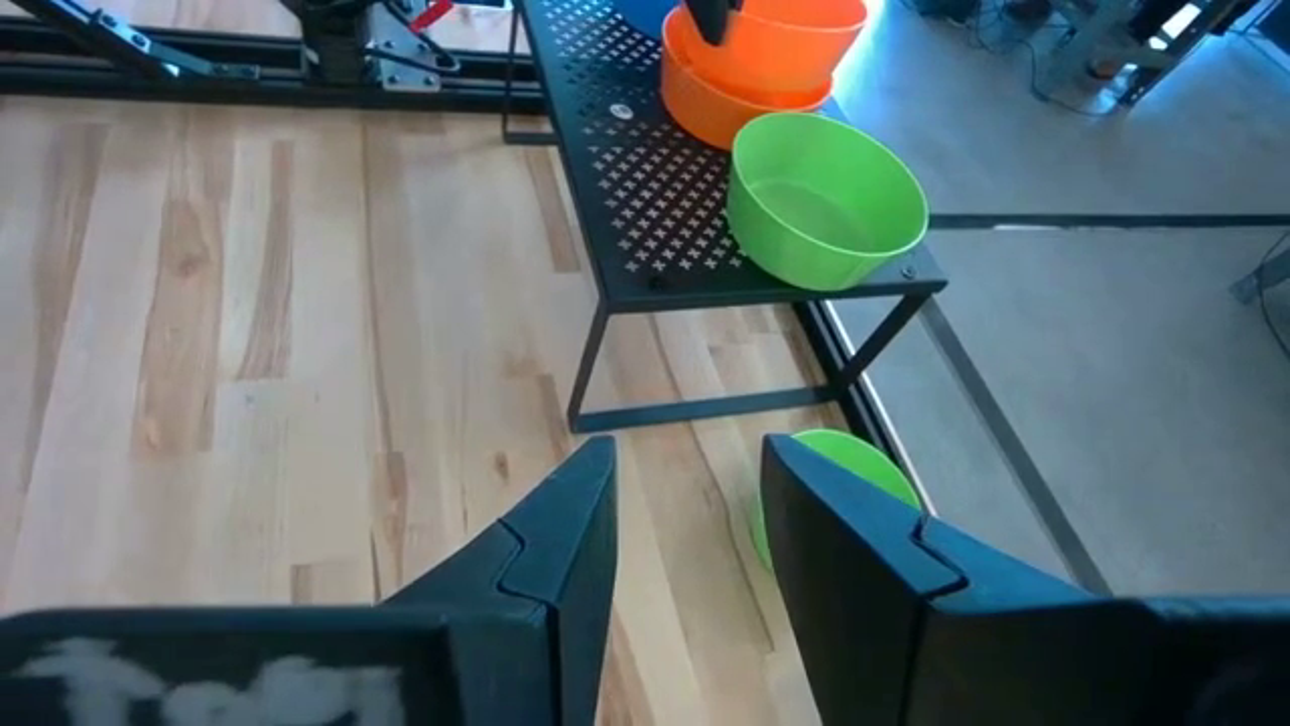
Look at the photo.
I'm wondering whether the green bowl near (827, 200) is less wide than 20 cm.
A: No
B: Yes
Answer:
B
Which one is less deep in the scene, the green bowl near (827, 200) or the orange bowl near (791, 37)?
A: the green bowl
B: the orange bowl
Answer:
B
